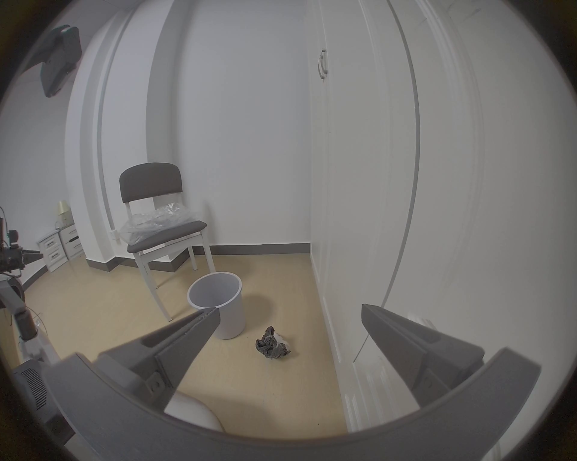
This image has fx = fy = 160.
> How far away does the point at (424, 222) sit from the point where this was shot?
About 130 mm from the camera.
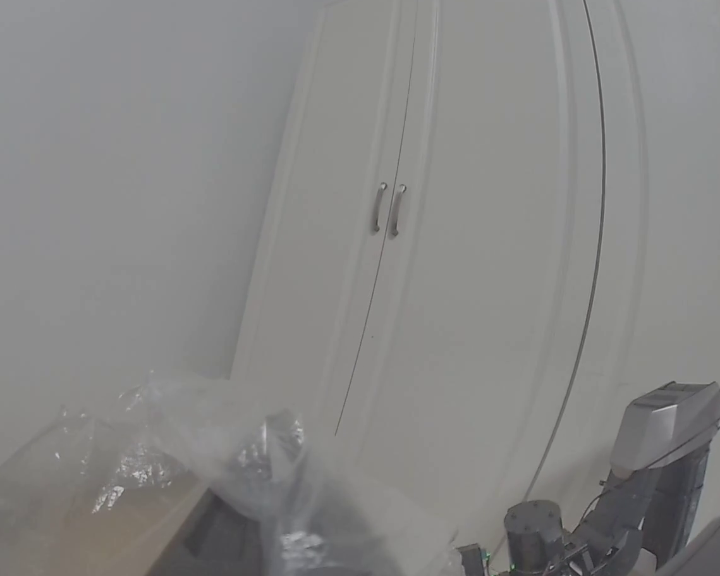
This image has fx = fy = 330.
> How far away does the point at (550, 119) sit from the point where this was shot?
About 531 mm from the camera.
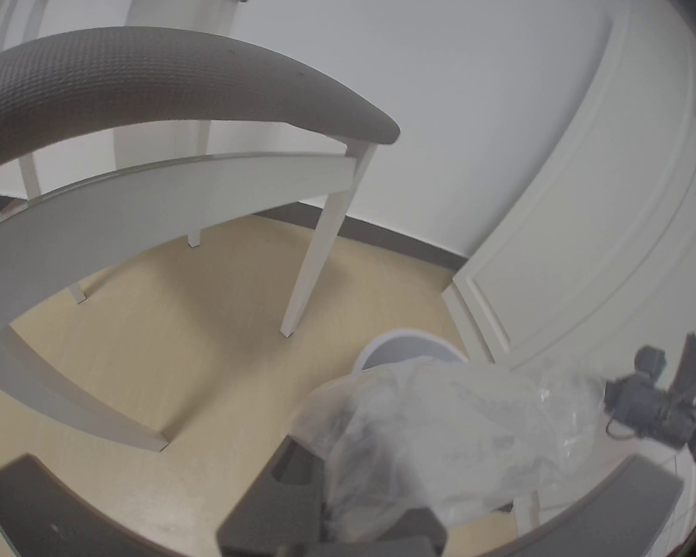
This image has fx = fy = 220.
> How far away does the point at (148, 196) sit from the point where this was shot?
About 68 mm from the camera.
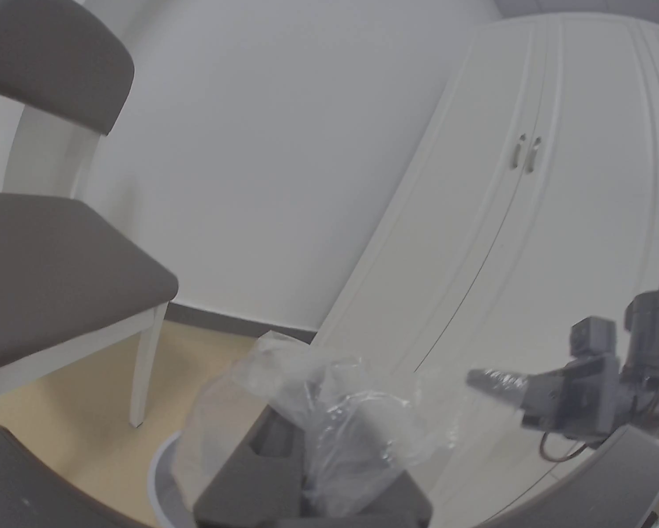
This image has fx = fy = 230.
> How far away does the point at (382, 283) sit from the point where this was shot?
About 730 mm from the camera.
